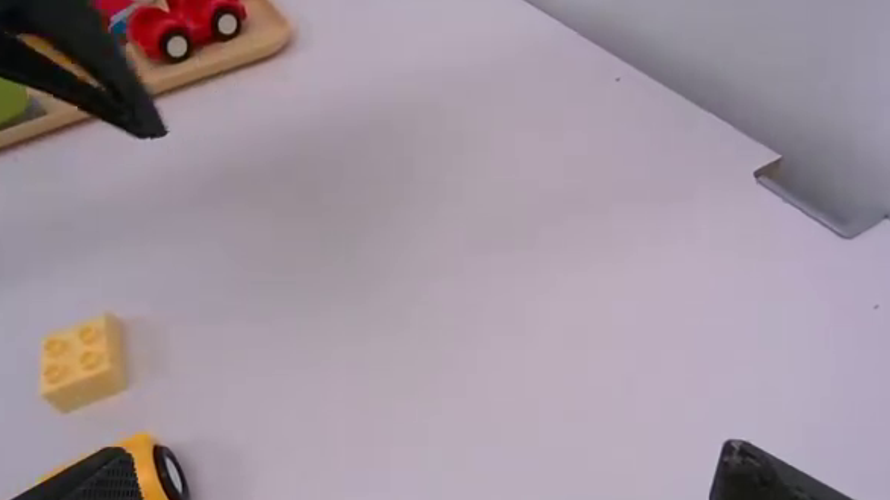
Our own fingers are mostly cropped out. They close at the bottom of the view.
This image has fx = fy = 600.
How far must the end effector move forward until its tips are level with the block located at (81, 359), in cm? Return JSON.
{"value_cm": 16.1}
Please report the left/right offset of the block located at (81, 359) from the gripper. [cm] Return JSON. Count right as positive.
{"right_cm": -16.2}
